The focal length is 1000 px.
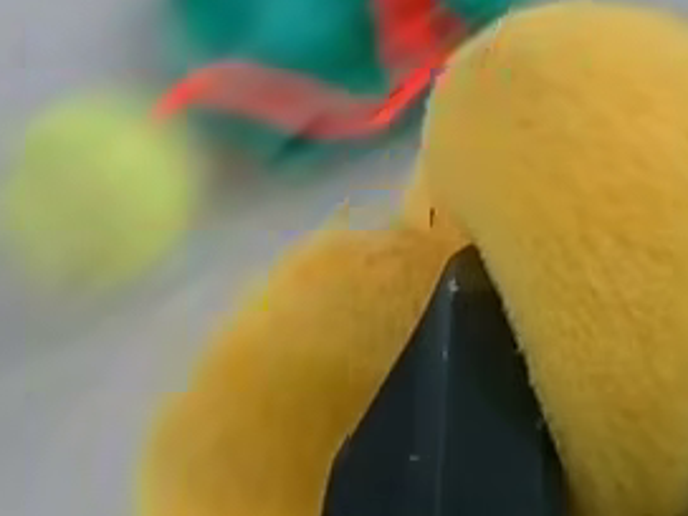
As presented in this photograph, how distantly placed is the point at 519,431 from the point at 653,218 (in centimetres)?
1.7

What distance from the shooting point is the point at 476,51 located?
0.290ft

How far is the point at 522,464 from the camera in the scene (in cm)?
6.0

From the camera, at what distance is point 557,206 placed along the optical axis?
0.068 meters

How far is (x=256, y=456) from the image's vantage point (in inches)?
3.90

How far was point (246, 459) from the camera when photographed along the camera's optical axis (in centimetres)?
10.0

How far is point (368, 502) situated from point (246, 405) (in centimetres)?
4.2

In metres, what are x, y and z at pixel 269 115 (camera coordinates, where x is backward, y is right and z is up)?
(-0.372, -0.026, 0.053)

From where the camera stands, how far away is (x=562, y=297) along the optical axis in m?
0.065

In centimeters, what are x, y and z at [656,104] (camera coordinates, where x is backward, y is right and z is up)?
(-6.9, 2.3, 1.1)

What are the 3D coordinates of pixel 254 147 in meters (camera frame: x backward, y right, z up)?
(-0.380, -0.032, 0.041)

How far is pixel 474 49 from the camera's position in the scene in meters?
0.089

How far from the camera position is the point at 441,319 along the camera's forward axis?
7.2 cm

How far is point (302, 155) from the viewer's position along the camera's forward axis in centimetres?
38.3
